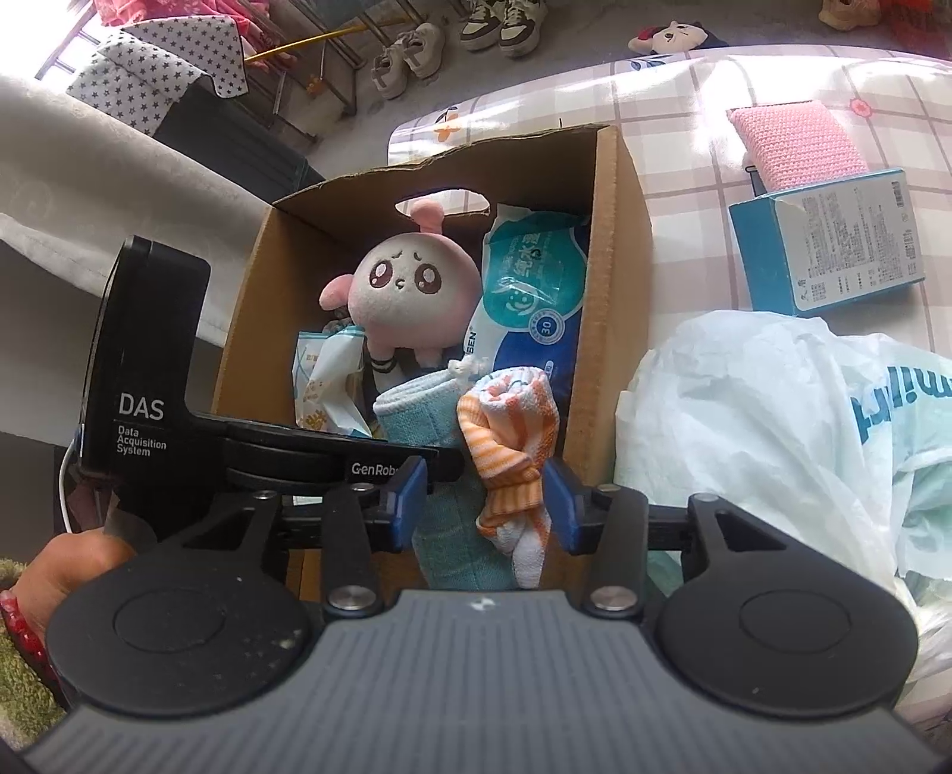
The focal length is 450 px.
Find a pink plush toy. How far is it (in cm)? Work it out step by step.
Location: (415, 291)
Opposite edges: (367, 339), (463, 250)
Span in pixels = sqrt((463 - 367)**2 + (339 - 250)**2) = 131 px
Real span ~ 9.3 cm
Distance from the camera = focal length * real span / span in pixels = 450 * 9.3 / 131 = 31.9 cm
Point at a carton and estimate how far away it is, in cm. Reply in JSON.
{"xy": [319, 232], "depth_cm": 36.9}
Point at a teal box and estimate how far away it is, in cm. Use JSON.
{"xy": [821, 246], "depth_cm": 19.7}
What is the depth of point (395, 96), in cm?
116.2
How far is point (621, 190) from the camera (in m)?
0.201
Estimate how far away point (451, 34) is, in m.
1.137
